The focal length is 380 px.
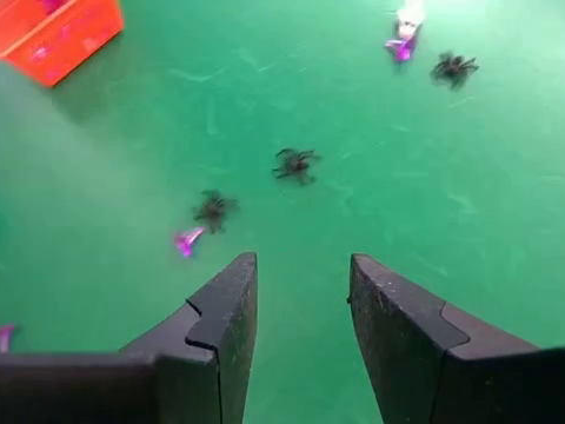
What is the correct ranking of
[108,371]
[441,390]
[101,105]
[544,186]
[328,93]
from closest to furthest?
[108,371] → [441,390] → [544,186] → [328,93] → [101,105]

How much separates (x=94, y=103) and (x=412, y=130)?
0.868ft

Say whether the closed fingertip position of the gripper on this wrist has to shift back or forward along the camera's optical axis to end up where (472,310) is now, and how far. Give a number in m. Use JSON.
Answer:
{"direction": "forward", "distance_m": 0.126}

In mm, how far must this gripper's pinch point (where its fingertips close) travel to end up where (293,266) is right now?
150

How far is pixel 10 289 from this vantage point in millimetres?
277

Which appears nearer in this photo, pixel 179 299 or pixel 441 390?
pixel 441 390

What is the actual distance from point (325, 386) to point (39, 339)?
0.198 metres

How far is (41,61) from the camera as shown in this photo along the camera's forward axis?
30.8cm

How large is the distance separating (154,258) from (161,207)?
1.52 inches

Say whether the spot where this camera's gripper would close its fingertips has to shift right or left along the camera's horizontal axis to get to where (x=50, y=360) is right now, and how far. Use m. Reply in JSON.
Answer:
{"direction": "left", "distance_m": 0.030}

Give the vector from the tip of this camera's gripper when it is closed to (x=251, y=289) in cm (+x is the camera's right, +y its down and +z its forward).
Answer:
(-1.6, 0.0, -2.3)

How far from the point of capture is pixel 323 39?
12.59 inches

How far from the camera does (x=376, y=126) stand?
28.6cm

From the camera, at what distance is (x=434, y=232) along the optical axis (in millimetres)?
254

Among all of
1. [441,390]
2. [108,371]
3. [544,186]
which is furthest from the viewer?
[544,186]

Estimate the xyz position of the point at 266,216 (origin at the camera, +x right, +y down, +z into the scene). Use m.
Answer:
(-0.011, 0.003, 0.273)

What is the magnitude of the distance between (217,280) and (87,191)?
256 millimetres

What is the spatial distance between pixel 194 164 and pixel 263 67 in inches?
3.96

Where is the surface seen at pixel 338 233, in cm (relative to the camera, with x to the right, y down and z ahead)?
(3.8, 1.5, 26.2)

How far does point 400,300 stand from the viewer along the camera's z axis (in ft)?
0.250

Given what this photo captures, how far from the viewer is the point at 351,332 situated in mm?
239

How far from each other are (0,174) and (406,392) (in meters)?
0.360

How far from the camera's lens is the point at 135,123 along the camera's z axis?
315 mm

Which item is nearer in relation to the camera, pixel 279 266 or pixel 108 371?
pixel 108 371

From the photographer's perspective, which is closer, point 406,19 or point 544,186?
point 544,186

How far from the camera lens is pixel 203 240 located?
0.272 meters

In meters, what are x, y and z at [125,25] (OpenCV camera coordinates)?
(-0.148, -0.176, 0.355)
